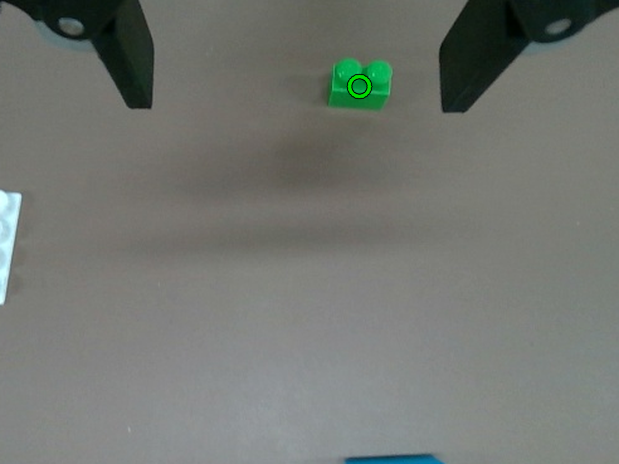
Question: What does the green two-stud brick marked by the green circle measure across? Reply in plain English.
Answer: The real width of the green two-stud brick marked by the green circle is roughly 6.4cm.

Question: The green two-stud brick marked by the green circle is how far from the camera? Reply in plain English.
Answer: Along the camera's viewing axis, the green two-stud brick marked by the green circle is 52.0cm out.

